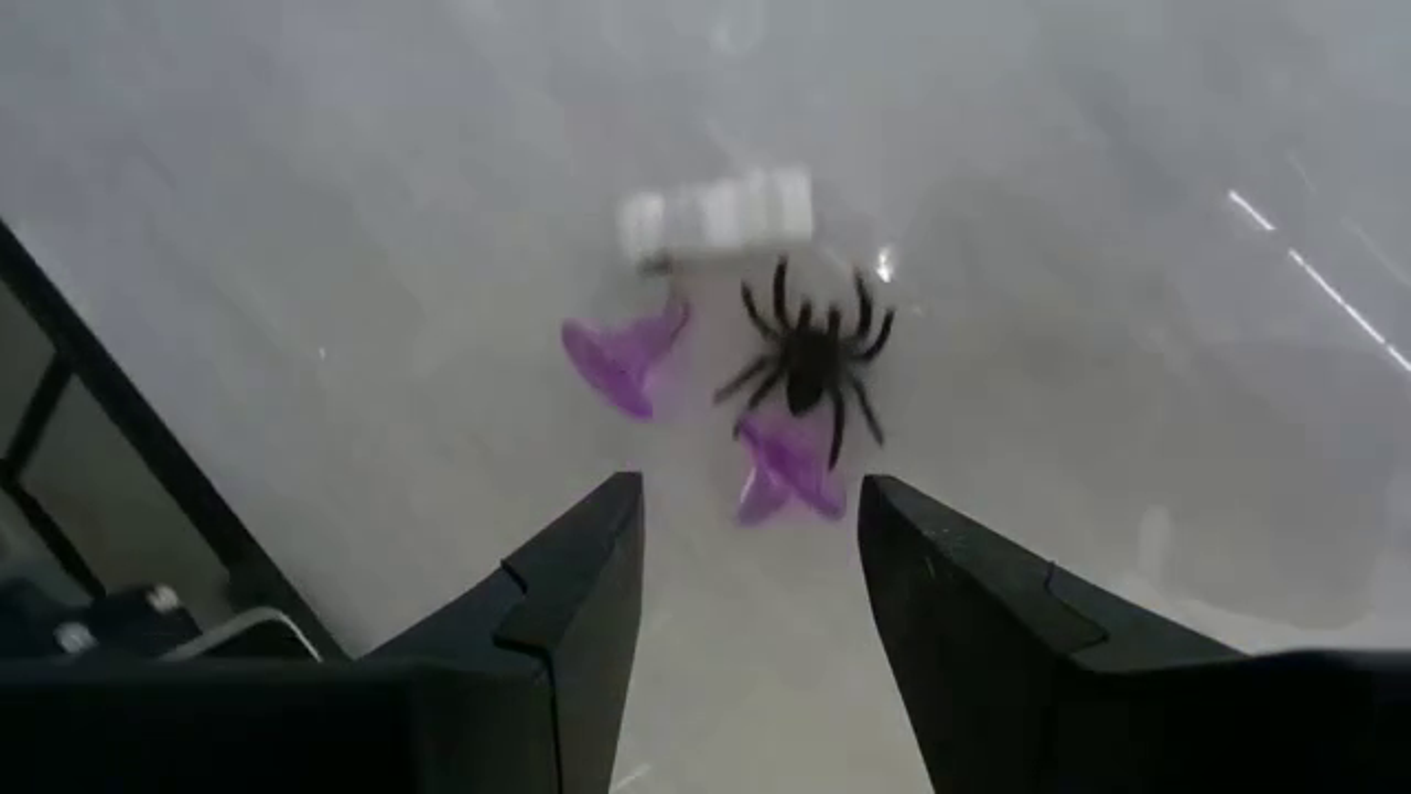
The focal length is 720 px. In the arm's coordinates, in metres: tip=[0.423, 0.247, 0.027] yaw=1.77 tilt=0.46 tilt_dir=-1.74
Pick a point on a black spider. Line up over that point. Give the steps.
Black spider: pixel (814, 362)
Where the gripper would land: (809, 480)
Error right in the picture: about 0.000 m
Error up in the picture: about 0.020 m
Picture right, in the arm's axes = (cos(yaw), sin(yaw)) = (cos(1.77), sin(1.77)) = (-0.198, 0.980)
Picture up, in the arm's axes = (-sin(yaw), cos(yaw)) = (-0.980, -0.198)
Move = error right * picture right + error up * picture up = 0.000 * (-0.198, 0.980) + 0.020 * (-0.980, -0.198) = (-0.020, -0.004) m
Target = tip + move = (0.423, 0.247) + (-0.020, -0.004) = (0.403, 0.243) m
Length of the move = sqrt((-0.020)^2 + (-0.004)^2) = 0.02040 m
Already lined up (within 0.02 m)? 0.02040 >= 0.02, so no
